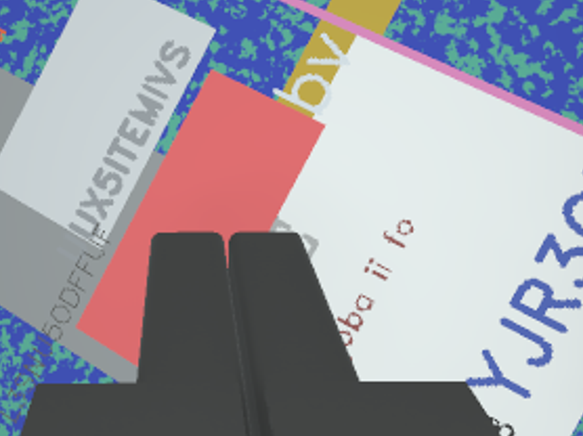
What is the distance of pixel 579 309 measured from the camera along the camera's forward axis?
14.2 cm

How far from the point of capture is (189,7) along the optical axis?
14.2 cm

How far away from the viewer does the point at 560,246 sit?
5.59 inches

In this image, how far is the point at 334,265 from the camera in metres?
0.143
